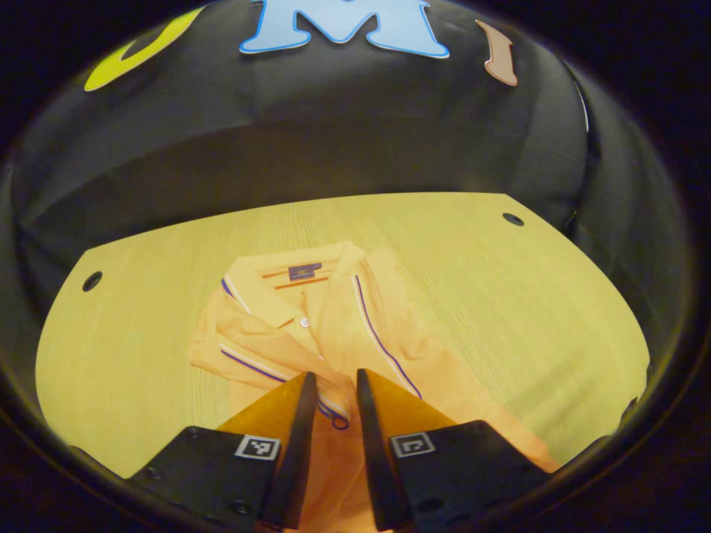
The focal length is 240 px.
Which is closer: the spot at pixel <210, 124>, the spot at pixel <449, 121>?
the spot at pixel <210, 124>

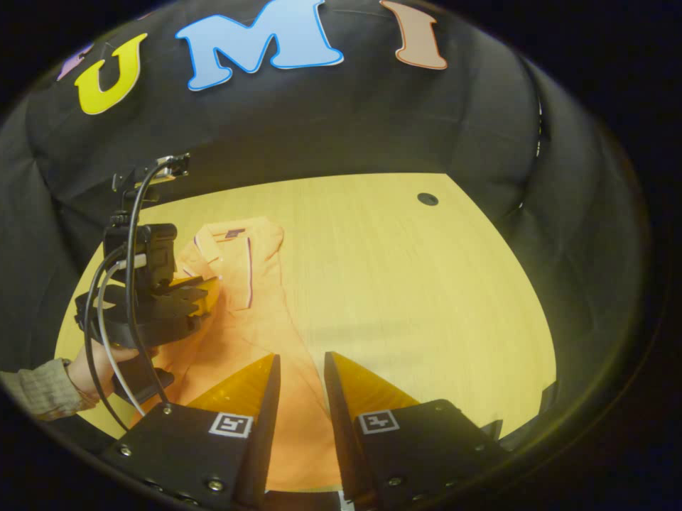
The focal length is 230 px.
Which is closer: the spot at pixel <317, 257>, the spot at pixel <266, 343>?
the spot at pixel <266, 343>

